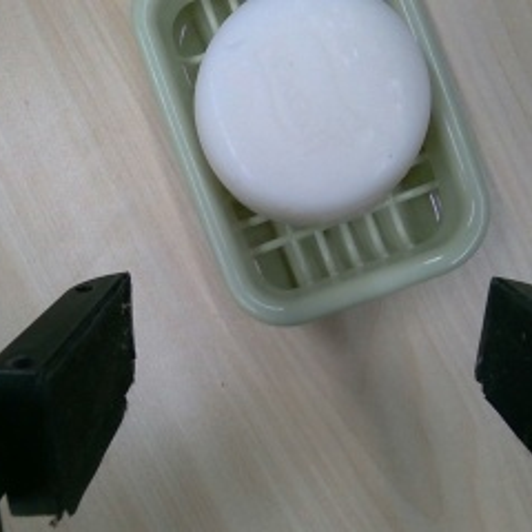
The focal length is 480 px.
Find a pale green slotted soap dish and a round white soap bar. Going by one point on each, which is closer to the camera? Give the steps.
Pale green slotted soap dish: pixel (302, 271), depth ≈ 15.9 cm
Round white soap bar: pixel (313, 91), depth ≈ 12.5 cm
Compare the depths: 12.5 < 15.9
Closer to the camera: round white soap bar
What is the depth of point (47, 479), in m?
0.07
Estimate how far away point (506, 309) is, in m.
0.09
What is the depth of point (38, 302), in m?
0.19
